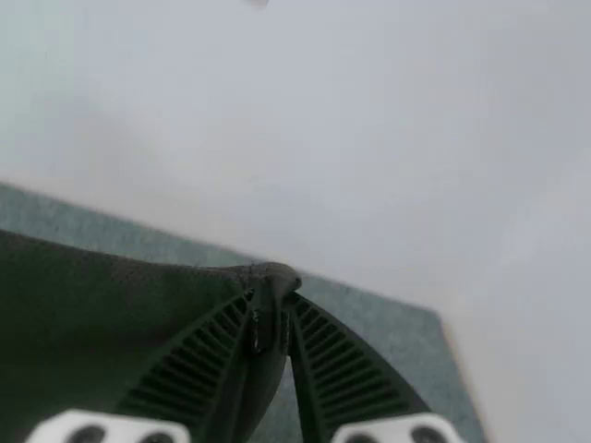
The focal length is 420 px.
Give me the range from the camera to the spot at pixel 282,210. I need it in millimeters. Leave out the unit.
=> 591
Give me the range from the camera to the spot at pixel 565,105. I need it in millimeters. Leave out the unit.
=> 492
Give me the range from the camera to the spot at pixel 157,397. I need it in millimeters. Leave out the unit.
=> 82
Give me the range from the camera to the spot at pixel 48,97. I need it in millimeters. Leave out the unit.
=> 473
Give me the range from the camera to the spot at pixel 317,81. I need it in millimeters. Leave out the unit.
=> 469
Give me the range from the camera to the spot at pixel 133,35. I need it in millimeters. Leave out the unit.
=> 436
